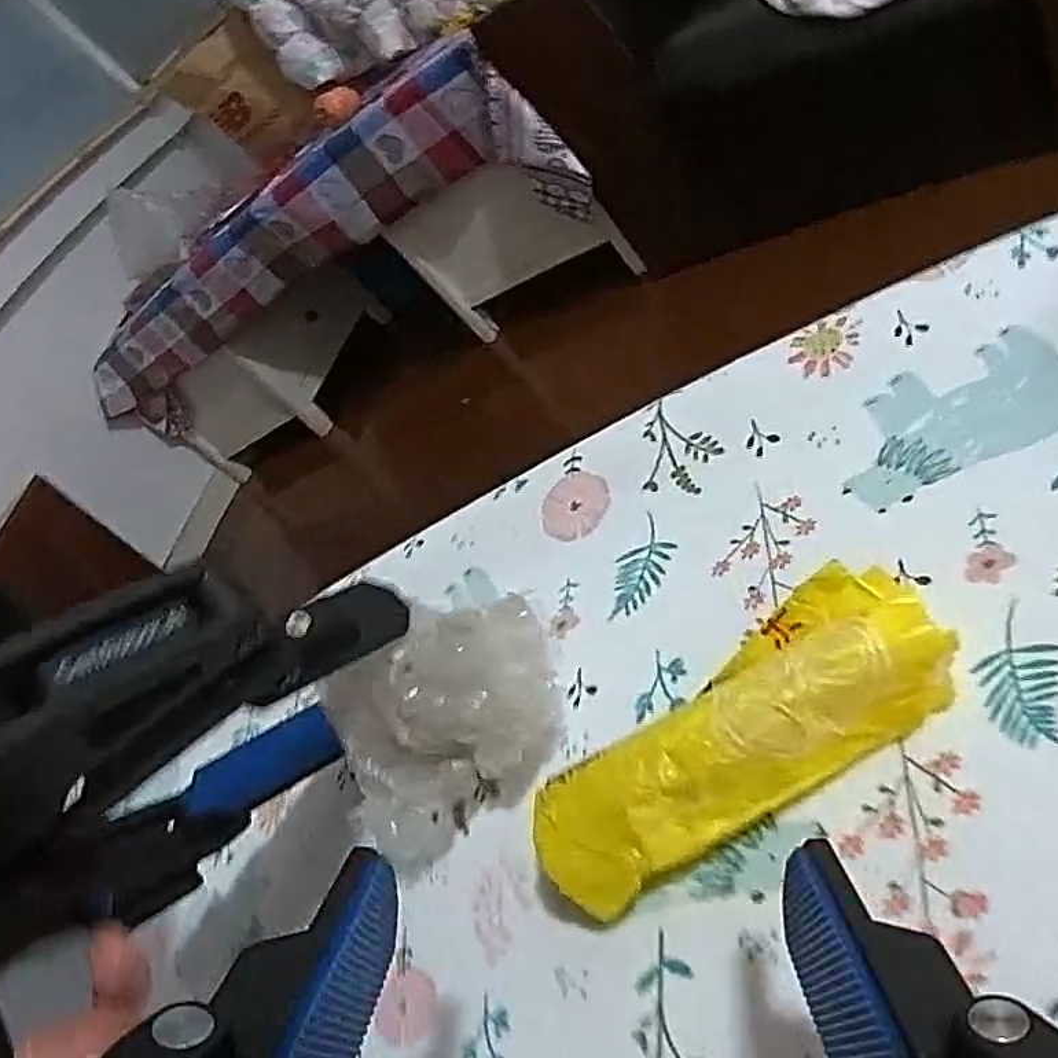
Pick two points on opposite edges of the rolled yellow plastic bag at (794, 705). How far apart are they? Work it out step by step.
True size ≈ 9.2 cm
Edges: (553, 889), (926, 606)
Size in the image = √((926 - 553)² + (889 - 606)²) = 468 px
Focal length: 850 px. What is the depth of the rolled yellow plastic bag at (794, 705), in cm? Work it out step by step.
Depth = focal length · true size / size in the image = 850 · 9.2 / 468 = 16.7 cm
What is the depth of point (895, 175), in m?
1.021
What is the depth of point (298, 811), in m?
0.269
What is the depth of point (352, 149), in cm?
118.5
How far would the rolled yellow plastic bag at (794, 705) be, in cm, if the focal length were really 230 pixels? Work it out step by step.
Depth = focal length · true size / size in the image = 230 · 9.2 / 468 = 4.5 cm
